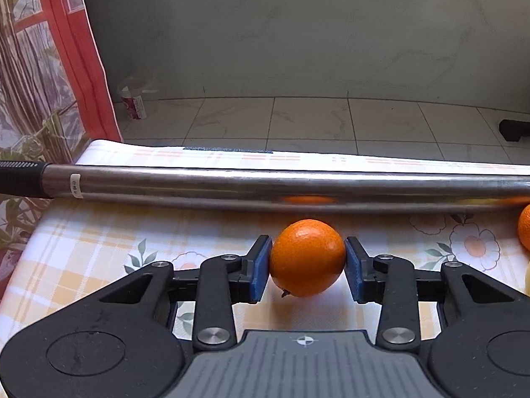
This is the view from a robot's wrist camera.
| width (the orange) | 3.5cm. |
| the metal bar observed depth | 19.2cm. |
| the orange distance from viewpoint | 12.2cm. |
